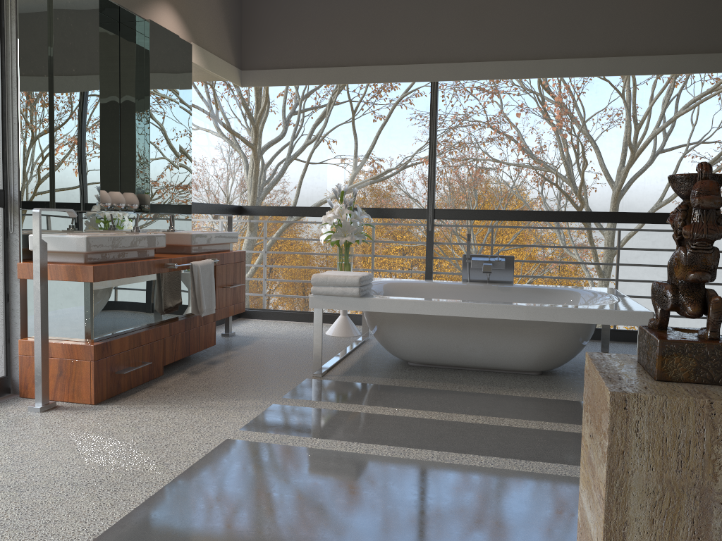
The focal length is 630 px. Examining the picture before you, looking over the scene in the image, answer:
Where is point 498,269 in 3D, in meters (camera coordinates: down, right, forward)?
(0.04, 1.07, 4.89)

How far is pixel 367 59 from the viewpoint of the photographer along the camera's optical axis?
18.2 feet

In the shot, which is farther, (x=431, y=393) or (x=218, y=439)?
(x=431, y=393)

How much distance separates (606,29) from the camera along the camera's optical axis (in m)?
5.08

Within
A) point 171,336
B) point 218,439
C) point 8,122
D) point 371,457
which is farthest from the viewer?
point 171,336

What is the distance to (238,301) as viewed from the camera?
15.8 ft

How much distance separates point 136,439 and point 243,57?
4.11 meters

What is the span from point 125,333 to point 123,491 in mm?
1441

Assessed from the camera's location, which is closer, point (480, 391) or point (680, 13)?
point (480, 391)

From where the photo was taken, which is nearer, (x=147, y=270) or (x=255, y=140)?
(x=147, y=270)

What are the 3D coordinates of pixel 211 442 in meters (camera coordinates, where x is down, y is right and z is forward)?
(0.76, -0.64, 2.67)

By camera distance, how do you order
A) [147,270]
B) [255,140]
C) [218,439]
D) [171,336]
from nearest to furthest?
[218,439]
[147,270]
[171,336]
[255,140]

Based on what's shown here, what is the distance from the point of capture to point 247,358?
14.1ft

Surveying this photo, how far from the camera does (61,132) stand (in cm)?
349

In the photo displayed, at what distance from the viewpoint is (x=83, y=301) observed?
321 cm

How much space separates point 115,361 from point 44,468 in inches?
39.0

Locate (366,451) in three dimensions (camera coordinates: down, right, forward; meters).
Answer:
(0.78, 0.02, 2.61)

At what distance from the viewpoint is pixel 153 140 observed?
4386 millimetres

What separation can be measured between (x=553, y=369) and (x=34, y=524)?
320 centimetres

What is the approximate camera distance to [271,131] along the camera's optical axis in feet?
27.2

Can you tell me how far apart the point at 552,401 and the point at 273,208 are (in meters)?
3.34

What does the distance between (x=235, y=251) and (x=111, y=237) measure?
4.70 feet

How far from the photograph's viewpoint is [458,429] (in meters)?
2.92
